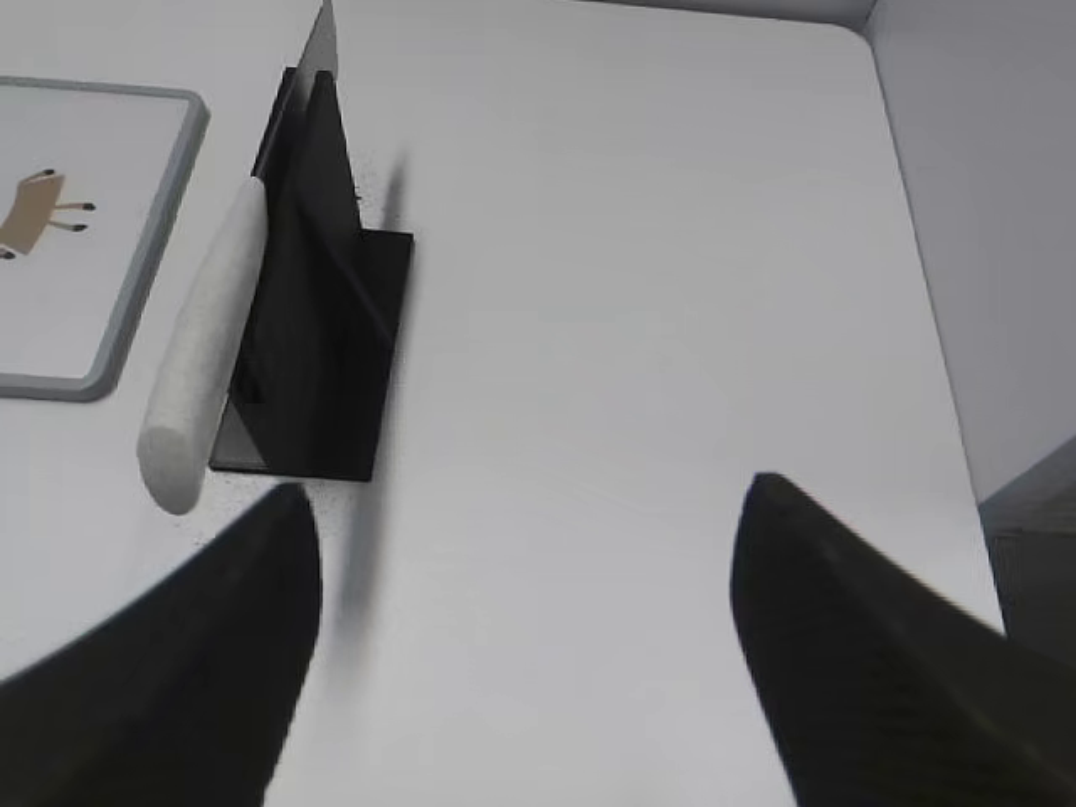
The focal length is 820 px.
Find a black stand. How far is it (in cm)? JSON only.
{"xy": [308, 394], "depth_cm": 38.4}
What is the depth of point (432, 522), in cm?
39.6
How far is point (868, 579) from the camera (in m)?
0.089
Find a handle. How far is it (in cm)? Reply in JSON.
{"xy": [185, 407], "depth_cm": 25.8}
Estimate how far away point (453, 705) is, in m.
0.357
